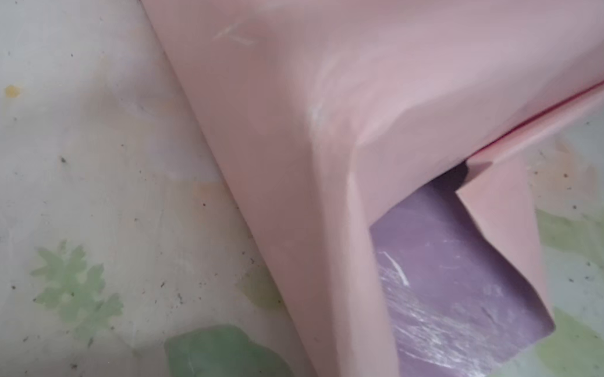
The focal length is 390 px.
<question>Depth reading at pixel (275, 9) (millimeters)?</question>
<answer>Approximately 82 mm</answer>
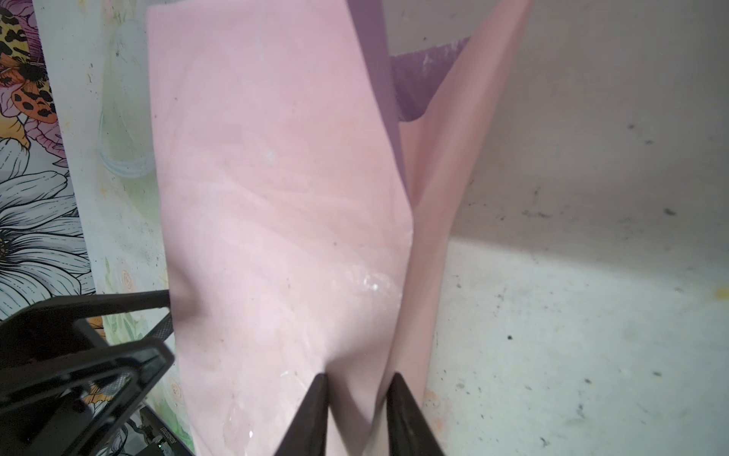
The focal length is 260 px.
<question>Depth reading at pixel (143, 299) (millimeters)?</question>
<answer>Approximately 150 mm</answer>
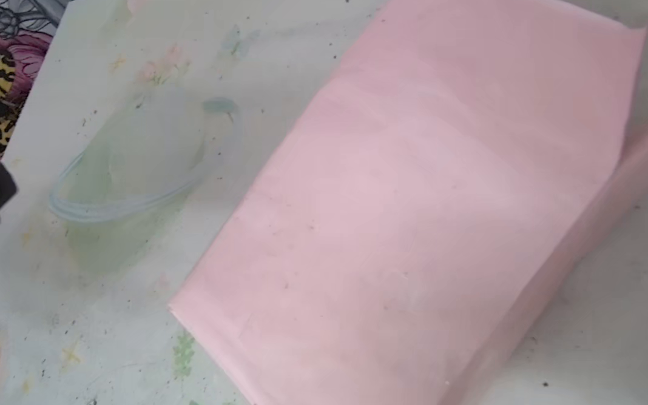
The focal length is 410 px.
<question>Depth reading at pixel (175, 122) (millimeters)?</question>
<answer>Approximately 416 mm</answer>
